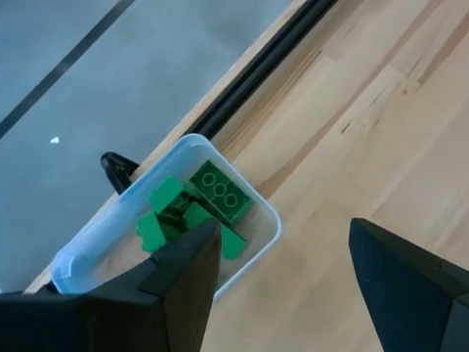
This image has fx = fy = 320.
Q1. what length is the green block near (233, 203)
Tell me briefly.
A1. Estimated 6.7 centimeters.

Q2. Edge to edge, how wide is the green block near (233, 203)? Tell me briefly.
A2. 3.1 centimeters wide.

